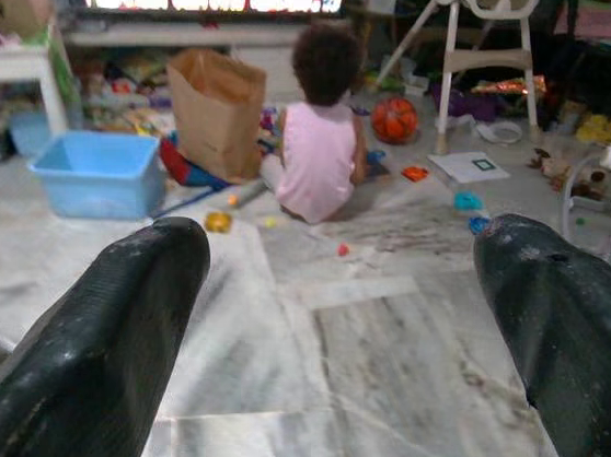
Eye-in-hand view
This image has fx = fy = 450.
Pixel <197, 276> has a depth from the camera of 0.100 m.
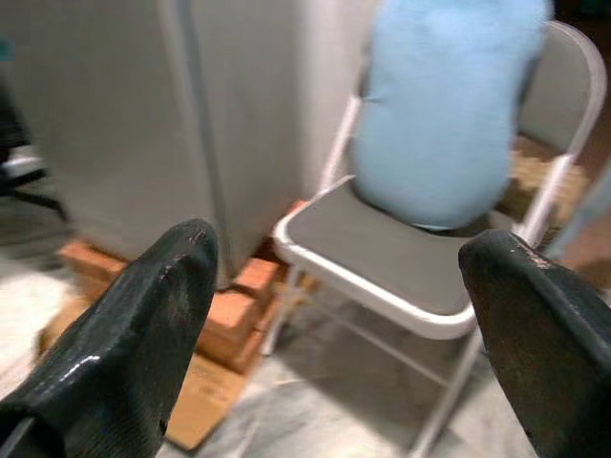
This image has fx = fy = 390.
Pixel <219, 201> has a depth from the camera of 0.767 m.
